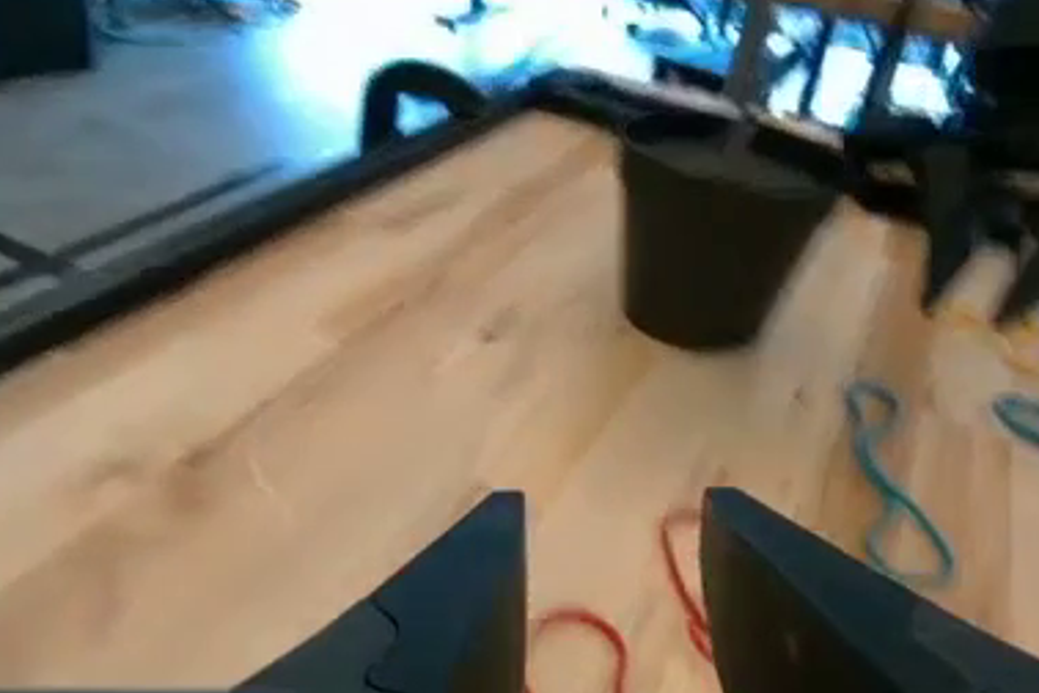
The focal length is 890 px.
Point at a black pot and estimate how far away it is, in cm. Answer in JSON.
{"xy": [721, 204], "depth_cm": 40.9}
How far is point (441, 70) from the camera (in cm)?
69.6
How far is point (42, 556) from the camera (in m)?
0.296
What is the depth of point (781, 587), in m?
0.079
